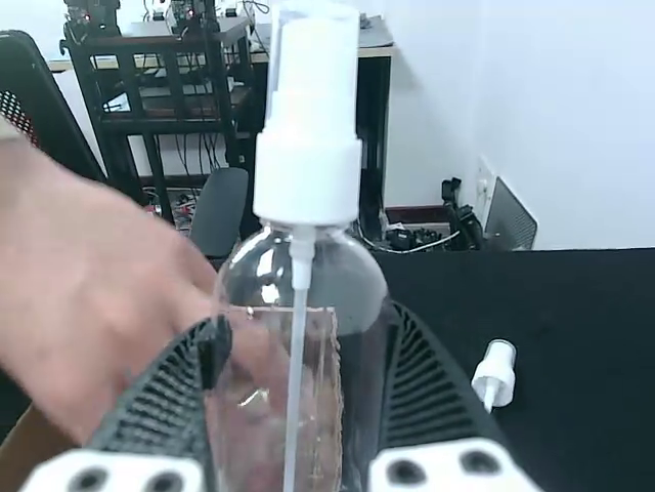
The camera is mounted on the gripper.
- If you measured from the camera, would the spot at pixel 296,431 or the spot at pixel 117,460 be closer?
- the spot at pixel 117,460
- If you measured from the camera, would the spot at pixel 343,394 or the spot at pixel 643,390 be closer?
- the spot at pixel 343,394
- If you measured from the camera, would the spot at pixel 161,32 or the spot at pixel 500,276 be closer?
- the spot at pixel 500,276
